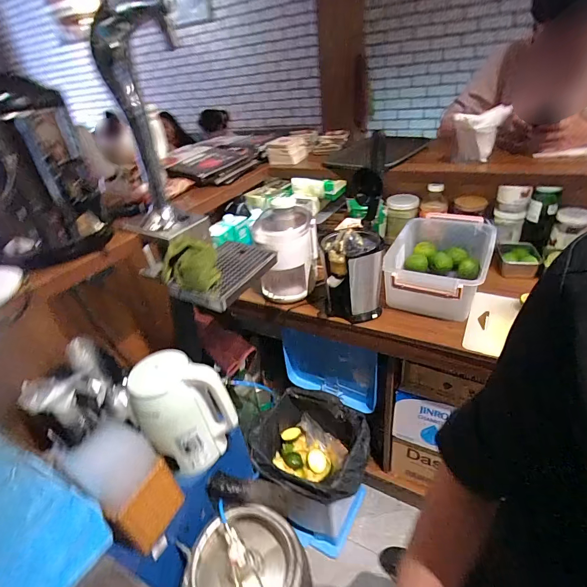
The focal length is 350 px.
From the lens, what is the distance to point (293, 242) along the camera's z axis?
38.75 inches

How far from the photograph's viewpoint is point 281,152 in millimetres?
1187

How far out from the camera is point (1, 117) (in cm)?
60.1

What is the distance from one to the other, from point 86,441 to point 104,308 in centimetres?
42.5

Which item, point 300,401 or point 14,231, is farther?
point 300,401

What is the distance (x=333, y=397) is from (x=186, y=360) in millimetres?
651

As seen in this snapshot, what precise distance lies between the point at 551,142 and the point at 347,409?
97.8 cm

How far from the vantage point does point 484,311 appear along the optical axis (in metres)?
0.937

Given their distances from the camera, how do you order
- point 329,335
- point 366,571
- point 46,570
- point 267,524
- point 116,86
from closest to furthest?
point 46,570, point 116,86, point 267,524, point 329,335, point 366,571

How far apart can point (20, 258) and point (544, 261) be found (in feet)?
4.259

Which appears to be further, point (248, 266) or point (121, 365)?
point (121, 365)

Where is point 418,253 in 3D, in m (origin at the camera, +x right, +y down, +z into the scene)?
(0.391, -0.125, 1.100)

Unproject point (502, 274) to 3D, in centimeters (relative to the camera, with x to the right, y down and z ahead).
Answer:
(60.0, -5.5, 101.2)

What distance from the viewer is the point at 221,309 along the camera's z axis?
0.734m

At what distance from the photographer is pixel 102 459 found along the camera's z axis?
0.640 metres

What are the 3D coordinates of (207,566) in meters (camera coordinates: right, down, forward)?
(-0.184, 0.584, 0.755)

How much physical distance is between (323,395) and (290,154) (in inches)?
33.19

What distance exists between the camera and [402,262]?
43.38 inches

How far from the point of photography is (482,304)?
958mm

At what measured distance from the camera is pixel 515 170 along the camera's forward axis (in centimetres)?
89.4

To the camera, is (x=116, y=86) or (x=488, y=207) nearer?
(x=116, y=86)

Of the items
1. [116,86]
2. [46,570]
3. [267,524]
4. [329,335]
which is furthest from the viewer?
[329,335]

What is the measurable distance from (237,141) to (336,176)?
1.381 feet
